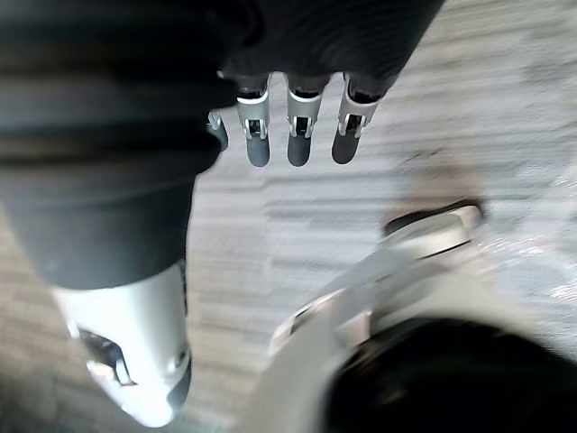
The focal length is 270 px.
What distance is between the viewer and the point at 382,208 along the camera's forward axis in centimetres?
55.2

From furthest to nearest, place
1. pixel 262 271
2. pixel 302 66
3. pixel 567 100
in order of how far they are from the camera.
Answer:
pixel 262 271
pixel 567 100
pixel 302 66

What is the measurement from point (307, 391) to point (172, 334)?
9.4cm

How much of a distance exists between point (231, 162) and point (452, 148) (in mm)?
468

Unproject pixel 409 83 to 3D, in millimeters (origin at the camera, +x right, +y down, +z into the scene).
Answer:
(239, -268, 507)

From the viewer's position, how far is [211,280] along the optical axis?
73.8 cm

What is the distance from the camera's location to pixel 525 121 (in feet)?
1.49

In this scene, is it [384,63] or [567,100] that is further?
[567,100]

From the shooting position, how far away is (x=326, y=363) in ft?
0.51

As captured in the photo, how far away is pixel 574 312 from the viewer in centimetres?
46.7

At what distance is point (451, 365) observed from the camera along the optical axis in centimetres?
13.8

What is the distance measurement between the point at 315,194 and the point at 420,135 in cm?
22.8

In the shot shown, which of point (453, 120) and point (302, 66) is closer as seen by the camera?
point (302, 66)

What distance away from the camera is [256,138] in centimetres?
14.9

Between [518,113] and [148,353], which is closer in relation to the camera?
[148,353]

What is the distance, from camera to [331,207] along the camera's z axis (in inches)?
23.31

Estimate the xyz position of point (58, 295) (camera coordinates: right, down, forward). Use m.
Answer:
(-0.056, 0.017, 0.068)

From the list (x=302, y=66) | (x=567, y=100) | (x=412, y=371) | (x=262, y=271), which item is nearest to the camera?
(x=302, y=66)

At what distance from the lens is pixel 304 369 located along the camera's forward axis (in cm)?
15.6

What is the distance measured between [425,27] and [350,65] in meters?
0.02

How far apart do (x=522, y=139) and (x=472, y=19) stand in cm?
22.3

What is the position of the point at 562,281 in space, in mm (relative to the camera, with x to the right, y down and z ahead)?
(492, 96, 469)

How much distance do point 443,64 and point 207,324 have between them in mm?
800
